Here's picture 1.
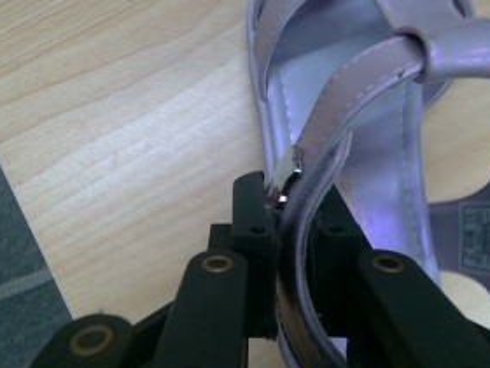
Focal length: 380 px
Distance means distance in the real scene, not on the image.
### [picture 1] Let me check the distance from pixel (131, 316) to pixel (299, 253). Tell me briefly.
Roughly 10.0 cm in a straight line.

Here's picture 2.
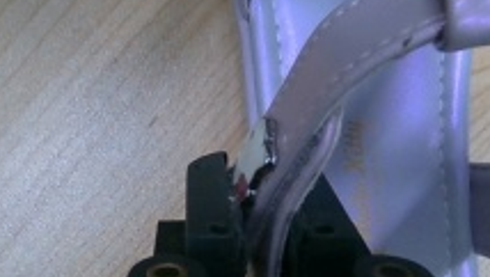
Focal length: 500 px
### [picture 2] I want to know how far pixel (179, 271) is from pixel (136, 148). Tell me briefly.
6.6 cm

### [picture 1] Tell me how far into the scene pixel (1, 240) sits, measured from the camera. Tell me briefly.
Roughly 73.6 cm.

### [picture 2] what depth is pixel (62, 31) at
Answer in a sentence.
I'd say 13.2 cm.

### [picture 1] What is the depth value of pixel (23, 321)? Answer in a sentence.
The camera is 73.8 cm from pixel (23, 321).

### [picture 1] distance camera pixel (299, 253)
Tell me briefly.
Roughly 8.3 cm from the viewpoint.

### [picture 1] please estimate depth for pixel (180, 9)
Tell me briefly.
Depth: 15.6 cm.

